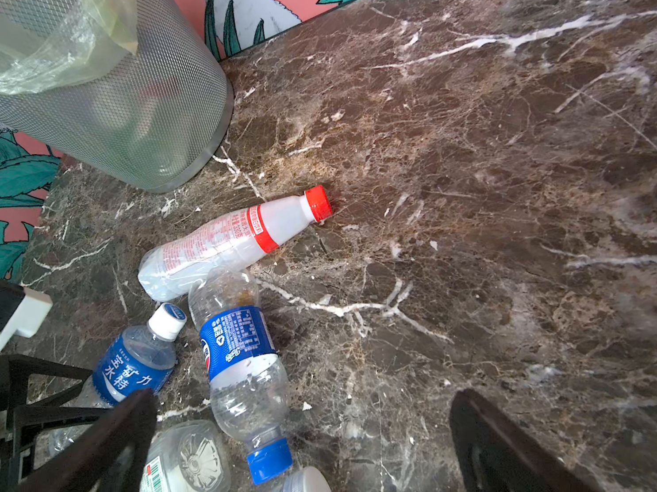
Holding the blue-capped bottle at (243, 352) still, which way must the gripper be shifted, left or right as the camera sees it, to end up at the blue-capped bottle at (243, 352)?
left
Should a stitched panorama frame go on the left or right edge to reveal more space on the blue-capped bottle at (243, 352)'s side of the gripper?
left
